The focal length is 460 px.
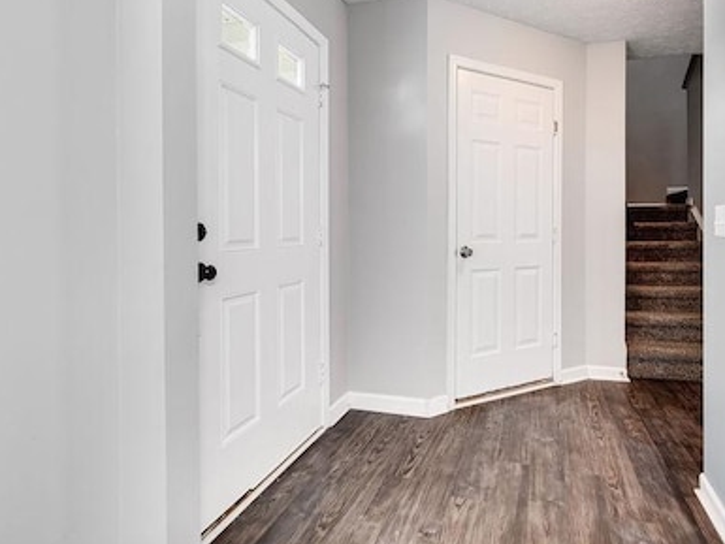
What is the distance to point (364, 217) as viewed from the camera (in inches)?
109

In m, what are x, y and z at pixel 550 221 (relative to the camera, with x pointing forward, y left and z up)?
(2.99, -1.32, 0.36)

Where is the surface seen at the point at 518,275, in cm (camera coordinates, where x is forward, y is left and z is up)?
(293, -105, -2)

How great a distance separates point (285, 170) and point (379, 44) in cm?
110

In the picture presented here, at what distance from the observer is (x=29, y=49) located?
43.2 inches

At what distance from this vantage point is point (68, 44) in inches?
46.3

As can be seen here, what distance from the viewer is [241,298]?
6.26 feet

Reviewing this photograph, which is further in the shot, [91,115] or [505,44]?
[505,44]

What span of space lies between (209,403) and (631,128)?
6483 millimetres

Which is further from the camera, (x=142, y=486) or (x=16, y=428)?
(x=142, y=486)

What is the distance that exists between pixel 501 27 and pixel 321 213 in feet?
5.51

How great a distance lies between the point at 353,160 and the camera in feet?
9.04

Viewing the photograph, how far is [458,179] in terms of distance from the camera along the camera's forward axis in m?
2.68

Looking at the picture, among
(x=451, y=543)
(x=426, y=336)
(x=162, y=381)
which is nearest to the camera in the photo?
(x=162, y=381)

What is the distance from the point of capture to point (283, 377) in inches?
87.6

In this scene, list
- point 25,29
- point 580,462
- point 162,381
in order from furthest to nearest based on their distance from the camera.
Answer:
point 580,462
point 162,381
point 25,29

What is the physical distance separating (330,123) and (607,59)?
2105 millimetres

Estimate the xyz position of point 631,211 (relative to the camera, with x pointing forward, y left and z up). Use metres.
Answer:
(4.88, -3.14, 0.70)

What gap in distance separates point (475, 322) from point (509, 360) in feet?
1.25

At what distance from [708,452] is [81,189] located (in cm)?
225

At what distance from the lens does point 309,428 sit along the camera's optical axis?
246 cm

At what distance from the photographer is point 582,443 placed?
2259mm
